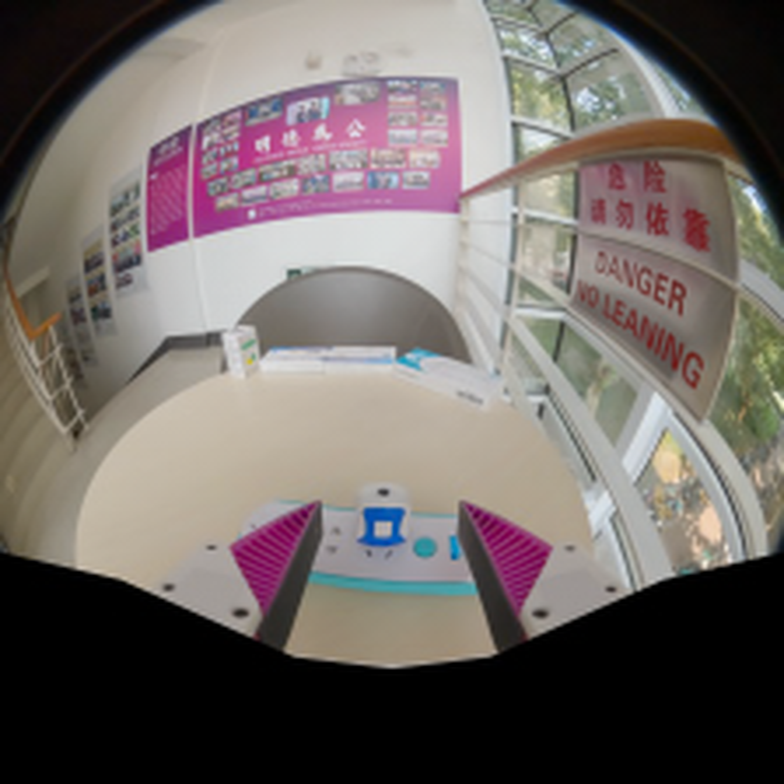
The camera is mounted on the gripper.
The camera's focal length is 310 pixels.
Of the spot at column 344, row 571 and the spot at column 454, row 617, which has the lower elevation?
the spot at column 454, row 617
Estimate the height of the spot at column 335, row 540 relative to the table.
about 2.7 cm
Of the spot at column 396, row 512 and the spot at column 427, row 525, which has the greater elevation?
the spot at column 396, row 512
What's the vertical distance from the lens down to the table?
about 22.3 cm
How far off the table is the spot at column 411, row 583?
about 2.2 cm
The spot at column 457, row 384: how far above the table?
about 2.1 cm
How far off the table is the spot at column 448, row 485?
about 0.0 cm
